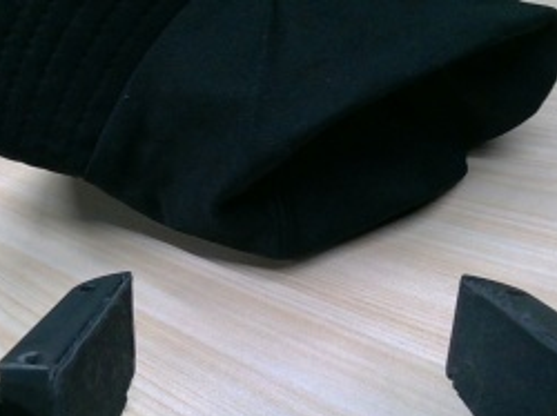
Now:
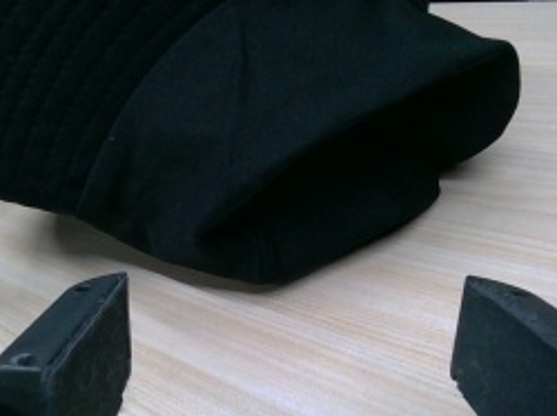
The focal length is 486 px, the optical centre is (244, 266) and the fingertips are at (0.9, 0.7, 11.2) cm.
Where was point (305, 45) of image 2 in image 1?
[340, 3]
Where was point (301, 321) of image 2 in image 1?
[319, 299]
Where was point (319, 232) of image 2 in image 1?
[342, 207]
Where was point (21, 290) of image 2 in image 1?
[23, 255]
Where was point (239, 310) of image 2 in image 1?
[254, 285]
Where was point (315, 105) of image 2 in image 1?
[348, 69]
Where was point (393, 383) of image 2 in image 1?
[416, 369]
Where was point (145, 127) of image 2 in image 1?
[163, 85]
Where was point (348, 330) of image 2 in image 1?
[368, 311]
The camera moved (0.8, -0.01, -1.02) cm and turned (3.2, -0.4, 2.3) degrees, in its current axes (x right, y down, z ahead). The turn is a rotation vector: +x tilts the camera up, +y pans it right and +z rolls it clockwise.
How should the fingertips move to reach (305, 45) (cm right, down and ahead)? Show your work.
In image 1: (340, 3)
Lens distortion: small
Without the rotation = (340, 3) rotated by (-3.2, 0.4, -2.3) degrees = (331, 33)
Parallax in x = 331 - 305 = 26 px
Pixels from centre = 331 - 244 = 87 px
Depth = (focal length · move right - pixels from centre · move ahead) / parallax = (486 · 0.8 - 87 · (-1.02)) / 26 = (388.8 - (-88.74)) / 26 = 477.54 / 26 = 18.4 cm
Right of the camera = (x - centre x) · depth / focal length = (305 - 244) · 18.4 / 486 = 2.3 cm
Down from the camera = (y - centre y) · depth / focal length = (45 - 266) · 18.4 / 486 = -8.4 cm
Offset = (right, down, depth) - fingertips = (2.3, -8.4, 18.4) - (0.9, 0.7, 11.2) = (1.4, -9.1, 7.2) cm
Would the fingertips close on that exact spot? no
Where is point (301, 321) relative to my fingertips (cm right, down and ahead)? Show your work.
In image 1: (319, 299)
Lens distortion: small
Without the rotation = (319, 299) rotated by (-3.2, 0.4, -2.3) degrees = (325, 323)
Parallax in x = 325 - 301 = 24 px
Pixels from centre = 325 - 244 = 81 px
Depth = (focal length · move right - pixels from centre · move ahead) / parallax = (486 · 0.8 - 81 · (-1.02)) / 24 = (388.8 - (-82.62)) / 24 = 471.42 / 24 = 19.6 cm
Right of the camera = (x - centre x) · depth / focal length = (301 - 244) · 19.6 / 486 = 2.3 cm
Down from the camera = (y - centre y) · depth / focal length = (321 - 266) · 19.6 / 486 = 2.2 cm
Offset = (right, down, depth) - fingertips = (2.3, 2.2, 19.6) - (0.9, 0.7, 11.2) = (1.4, 1.5, 8.4) cm
Would the fingertips close on that exact spot? no
